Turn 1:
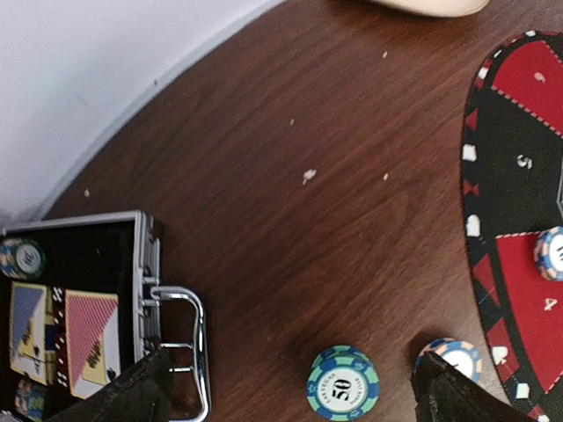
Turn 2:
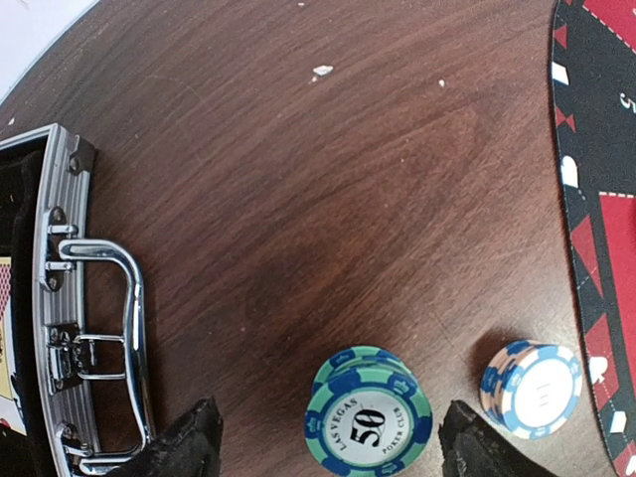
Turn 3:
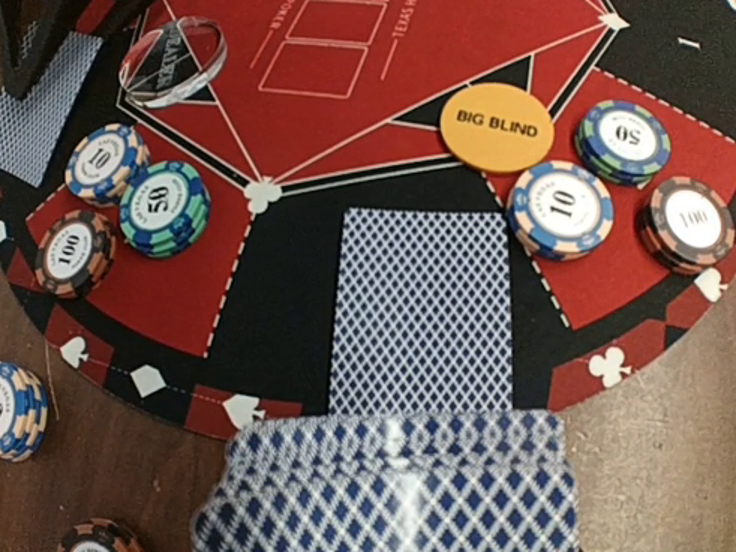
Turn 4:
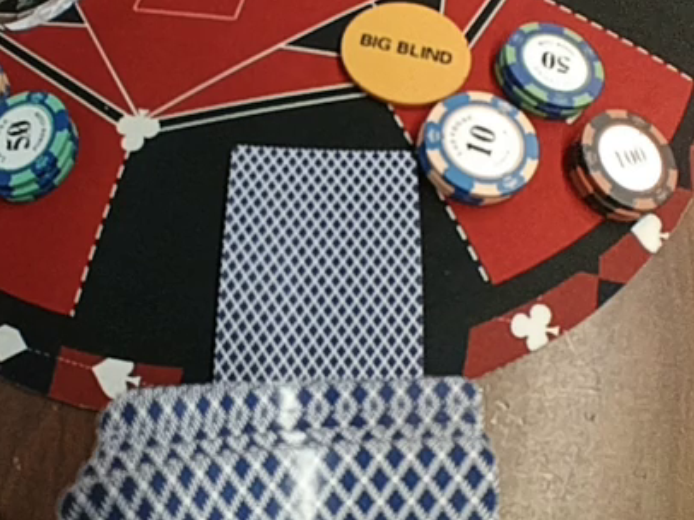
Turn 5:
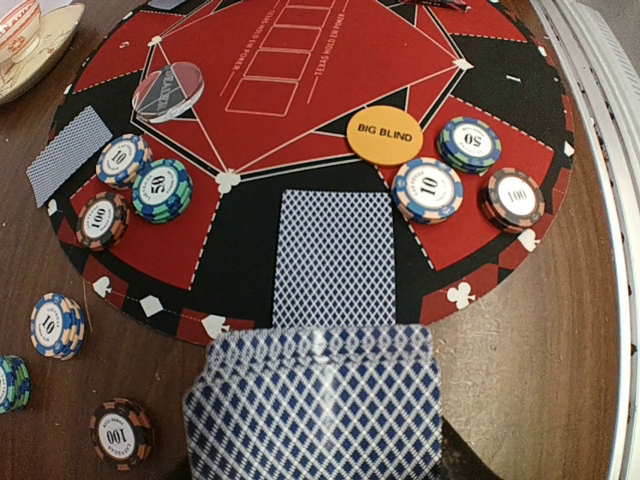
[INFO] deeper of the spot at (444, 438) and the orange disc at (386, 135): the orange disc at (386, 135)
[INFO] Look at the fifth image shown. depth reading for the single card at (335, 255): 18 centimetres
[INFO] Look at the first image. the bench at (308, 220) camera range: 20 centimetres
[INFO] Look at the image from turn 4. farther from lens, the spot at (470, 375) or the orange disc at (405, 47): the orange disc at (405, 47)
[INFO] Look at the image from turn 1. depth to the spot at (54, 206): 25 centimetres
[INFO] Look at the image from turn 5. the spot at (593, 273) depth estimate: 17 centimetres
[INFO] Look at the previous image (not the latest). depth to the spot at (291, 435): 7 centimetres
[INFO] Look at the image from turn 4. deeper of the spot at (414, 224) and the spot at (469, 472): the spot at (414, 224)
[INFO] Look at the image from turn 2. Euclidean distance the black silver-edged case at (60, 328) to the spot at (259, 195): 11 centimetres
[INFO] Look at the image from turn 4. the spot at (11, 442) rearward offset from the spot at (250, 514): 10 centimetres
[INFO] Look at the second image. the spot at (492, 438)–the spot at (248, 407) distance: 10 centimetres
